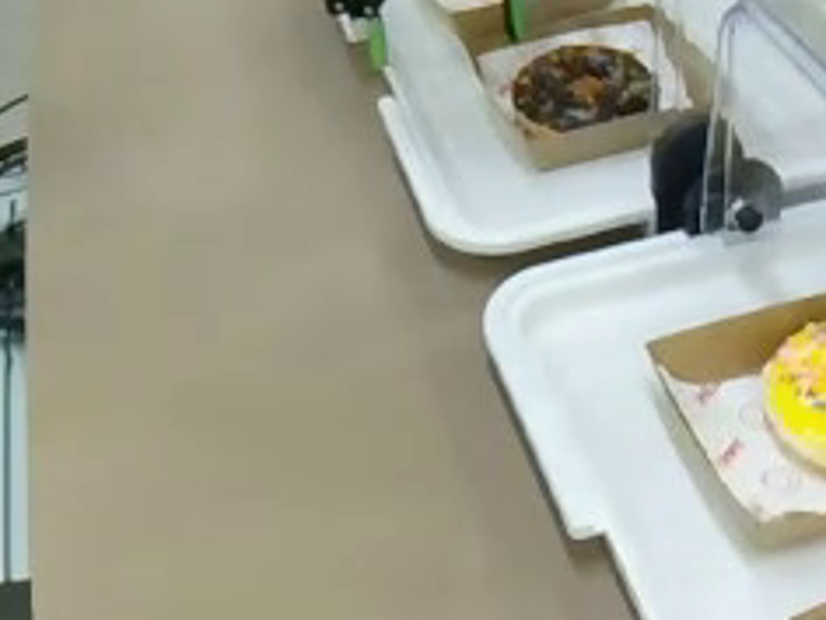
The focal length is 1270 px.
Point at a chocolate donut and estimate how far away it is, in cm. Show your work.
Pixel: (575, 89)
Endpoints: (512, 89), (652, 89)
Apparent size = 652 - 512 = 140 px
Physical size ~ 9.2 cm
Depth = focal length * physical size / apparent size = 1270 * 9.2 / 140 = 83.5 cm
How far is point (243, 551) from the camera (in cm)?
61.0
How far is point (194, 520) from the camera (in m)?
0.629
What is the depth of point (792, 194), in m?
0.711
